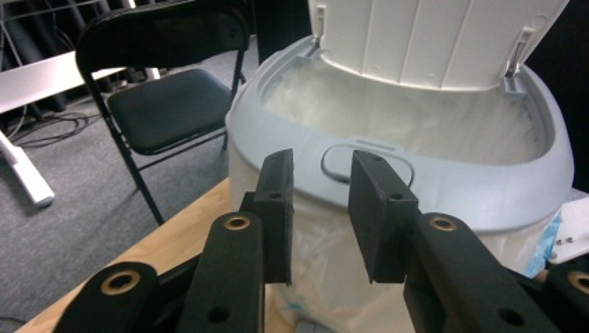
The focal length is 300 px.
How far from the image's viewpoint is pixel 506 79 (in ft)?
0.70

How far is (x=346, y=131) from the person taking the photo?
0.33 m

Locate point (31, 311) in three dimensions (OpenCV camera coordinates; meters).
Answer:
(-0.801, 0.440, 0.913)

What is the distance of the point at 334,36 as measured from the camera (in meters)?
0.25

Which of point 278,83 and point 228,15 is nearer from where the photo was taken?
point 278,83

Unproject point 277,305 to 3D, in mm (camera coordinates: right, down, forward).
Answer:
(-19, 152, 330)

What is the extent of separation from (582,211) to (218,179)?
1.21 m

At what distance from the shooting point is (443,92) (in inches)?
9.56

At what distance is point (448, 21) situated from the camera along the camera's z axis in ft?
0.69

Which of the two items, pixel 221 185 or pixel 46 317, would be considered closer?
pixel 46 317

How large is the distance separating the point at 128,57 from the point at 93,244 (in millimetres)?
751

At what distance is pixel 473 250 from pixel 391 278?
2.5 centimetres

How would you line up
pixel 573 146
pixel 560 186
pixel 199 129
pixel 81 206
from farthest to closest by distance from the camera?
pixel 81 206 → pixel 573 146 → pixel 199 129 → pixel 560 186

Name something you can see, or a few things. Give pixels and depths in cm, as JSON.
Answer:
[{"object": "bin", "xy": [418, 158], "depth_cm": 13.9}]

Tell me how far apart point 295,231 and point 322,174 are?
0.112 ft

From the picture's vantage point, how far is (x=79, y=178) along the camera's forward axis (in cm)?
132.3

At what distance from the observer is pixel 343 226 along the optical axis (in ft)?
0.46

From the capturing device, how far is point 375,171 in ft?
0.30
